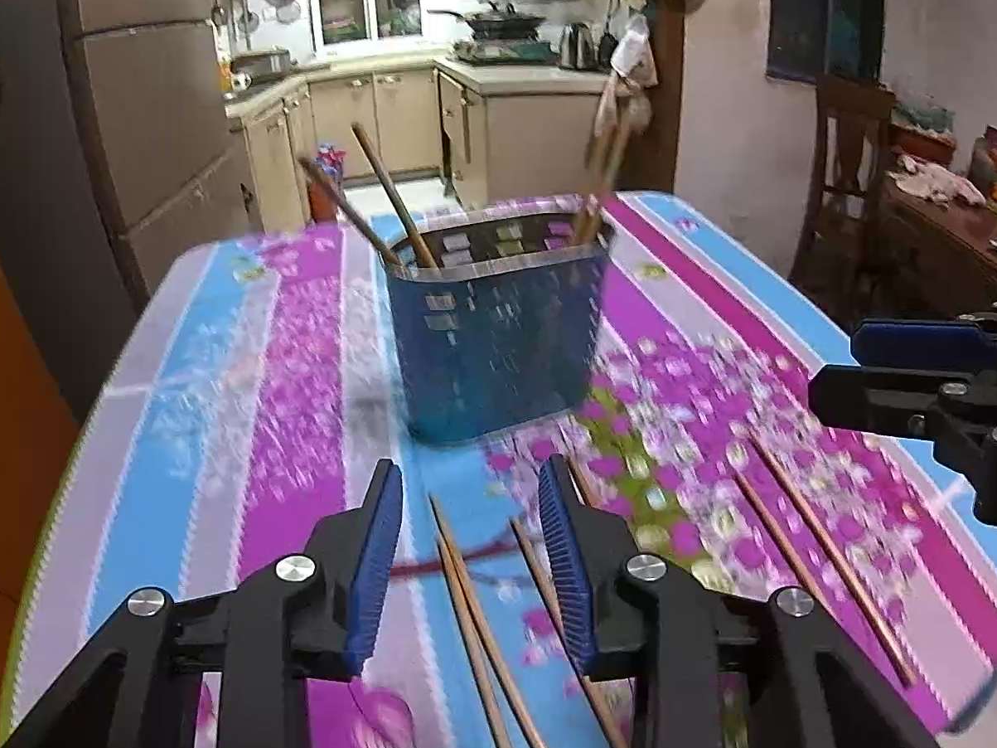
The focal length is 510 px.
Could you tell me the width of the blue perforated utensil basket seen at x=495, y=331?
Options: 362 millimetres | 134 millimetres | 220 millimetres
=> 134 millimetres
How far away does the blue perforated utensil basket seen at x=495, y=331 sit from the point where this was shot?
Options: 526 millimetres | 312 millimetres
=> 312 millimetres
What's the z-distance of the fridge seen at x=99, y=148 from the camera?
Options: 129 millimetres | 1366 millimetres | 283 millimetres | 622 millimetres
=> 622 millimetres
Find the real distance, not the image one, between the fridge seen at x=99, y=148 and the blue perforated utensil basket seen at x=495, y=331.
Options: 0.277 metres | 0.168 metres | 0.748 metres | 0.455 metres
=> 0.748 metres
